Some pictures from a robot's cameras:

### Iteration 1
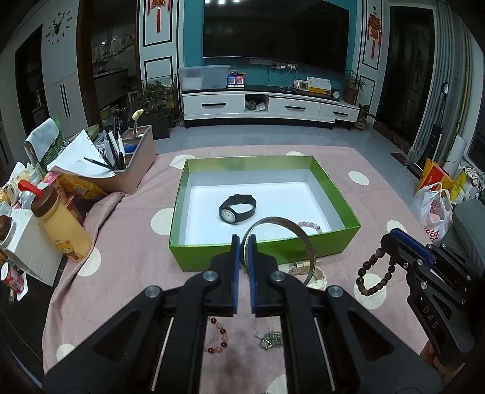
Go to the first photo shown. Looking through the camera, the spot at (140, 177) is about 41.8 centimetres away.

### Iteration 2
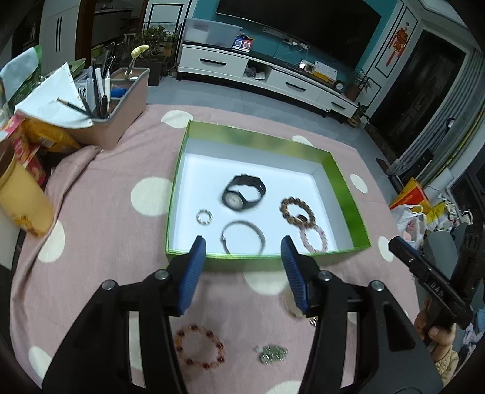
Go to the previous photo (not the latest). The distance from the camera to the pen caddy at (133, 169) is 37.3 centimetres.
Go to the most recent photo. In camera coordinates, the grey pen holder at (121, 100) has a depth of 24.4 centimetres.
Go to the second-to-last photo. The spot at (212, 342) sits 17.8 centimetres from the camera.
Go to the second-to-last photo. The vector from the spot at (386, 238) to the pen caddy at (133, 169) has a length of 46.6 centimetres.
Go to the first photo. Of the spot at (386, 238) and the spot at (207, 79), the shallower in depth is the spot at (386, 238).
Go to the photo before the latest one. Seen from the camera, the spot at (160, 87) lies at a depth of 151.8 centimetres.
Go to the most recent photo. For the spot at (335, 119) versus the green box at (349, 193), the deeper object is the spot at (335, 119).
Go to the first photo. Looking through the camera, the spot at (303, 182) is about 43.1 centimetres away.
